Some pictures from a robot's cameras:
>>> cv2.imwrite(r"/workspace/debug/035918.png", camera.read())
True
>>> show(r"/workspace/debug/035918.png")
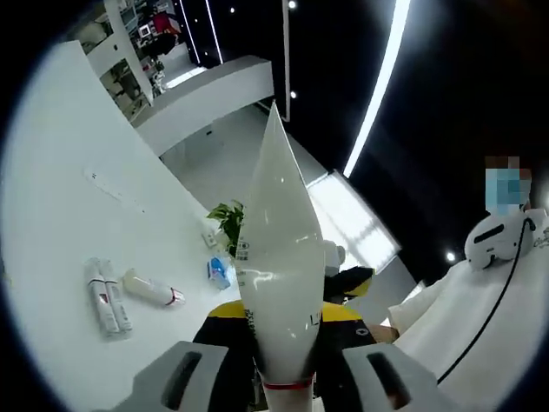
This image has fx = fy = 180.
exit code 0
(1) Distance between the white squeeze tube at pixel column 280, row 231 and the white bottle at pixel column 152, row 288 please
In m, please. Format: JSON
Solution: {"result_m": 0.36}
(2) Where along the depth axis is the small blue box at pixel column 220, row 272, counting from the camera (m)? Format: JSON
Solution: {"result_m": 0.73}
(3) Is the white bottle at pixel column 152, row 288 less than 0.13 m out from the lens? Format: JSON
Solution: {"result": false}
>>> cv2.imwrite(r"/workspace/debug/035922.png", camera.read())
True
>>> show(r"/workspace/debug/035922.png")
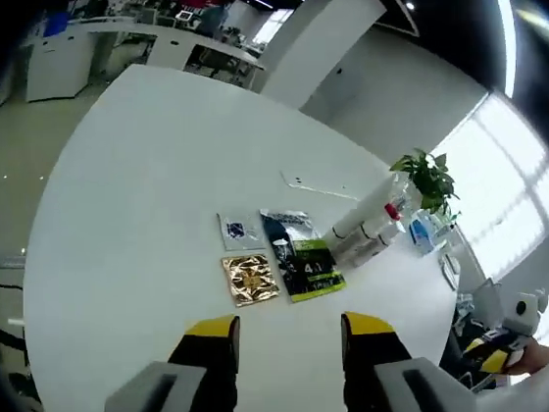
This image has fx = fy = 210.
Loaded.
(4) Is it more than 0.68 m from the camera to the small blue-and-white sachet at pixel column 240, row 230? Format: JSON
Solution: {"result": false}
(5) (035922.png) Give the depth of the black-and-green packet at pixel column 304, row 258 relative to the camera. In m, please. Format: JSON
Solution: {"result_m": 0.31}
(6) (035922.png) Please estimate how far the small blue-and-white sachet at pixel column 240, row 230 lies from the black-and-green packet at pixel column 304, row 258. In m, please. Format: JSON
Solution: {"result_m": 0.11}
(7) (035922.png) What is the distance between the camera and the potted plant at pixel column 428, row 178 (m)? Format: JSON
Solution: {"result_m": 0.84}
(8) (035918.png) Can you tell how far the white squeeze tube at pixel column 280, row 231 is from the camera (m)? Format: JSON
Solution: {"result_m": 0.08}
